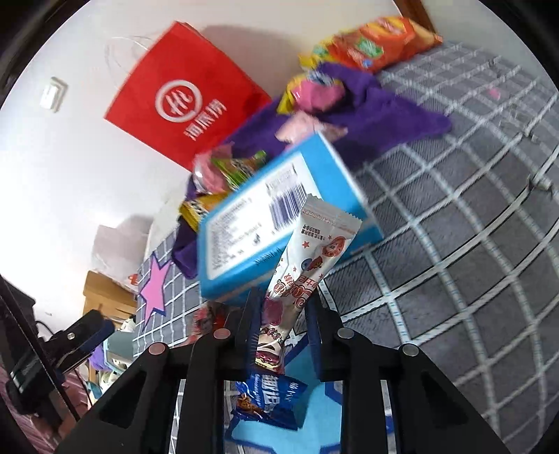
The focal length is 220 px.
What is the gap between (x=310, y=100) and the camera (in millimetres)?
205

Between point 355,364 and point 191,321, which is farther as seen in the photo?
point 191,321

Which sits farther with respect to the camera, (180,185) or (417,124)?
(180,185)

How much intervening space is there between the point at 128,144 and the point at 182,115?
23.6 centimetres

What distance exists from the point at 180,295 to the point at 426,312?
32.2cm

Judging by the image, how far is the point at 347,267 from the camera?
160 millimetres

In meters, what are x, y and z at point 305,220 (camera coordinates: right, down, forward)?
(0.009, -0.007, 0.088)

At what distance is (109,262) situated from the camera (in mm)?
473

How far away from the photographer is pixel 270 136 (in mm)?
317

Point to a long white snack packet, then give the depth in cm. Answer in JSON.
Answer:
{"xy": [311, 265], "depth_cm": 9.7}

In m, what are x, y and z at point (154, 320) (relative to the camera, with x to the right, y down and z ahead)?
(-0.247, 0.158, 0.335)

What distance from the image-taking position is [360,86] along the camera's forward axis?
19.5 centimetres

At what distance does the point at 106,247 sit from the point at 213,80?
1.752 ft

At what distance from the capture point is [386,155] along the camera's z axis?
179mm

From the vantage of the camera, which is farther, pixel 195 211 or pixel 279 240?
pixel 195 211

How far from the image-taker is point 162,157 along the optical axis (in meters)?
0.471

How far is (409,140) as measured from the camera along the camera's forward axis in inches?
6.43

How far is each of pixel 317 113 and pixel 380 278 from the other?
208 mm
